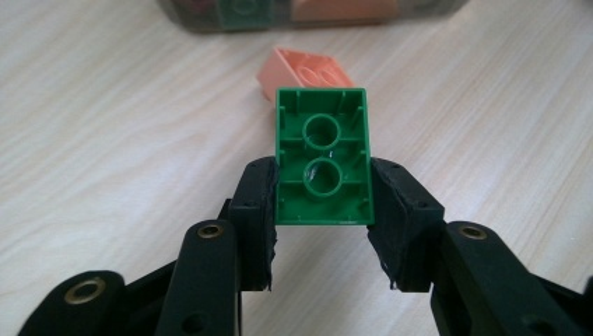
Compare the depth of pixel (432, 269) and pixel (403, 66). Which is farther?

My answer is pixel (403, 66).

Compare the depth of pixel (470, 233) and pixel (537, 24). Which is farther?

My answer is pixel (537, 24).

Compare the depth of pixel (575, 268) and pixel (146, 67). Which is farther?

My answer is pixel (146, 67).

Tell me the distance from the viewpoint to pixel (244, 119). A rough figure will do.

That's 168 mm.

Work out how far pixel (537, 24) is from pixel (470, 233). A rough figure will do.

approx 209 mm

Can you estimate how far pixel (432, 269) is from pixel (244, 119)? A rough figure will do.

Somewhere around 123 mm.

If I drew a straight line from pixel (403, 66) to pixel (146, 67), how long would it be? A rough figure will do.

It's about 154 mm.

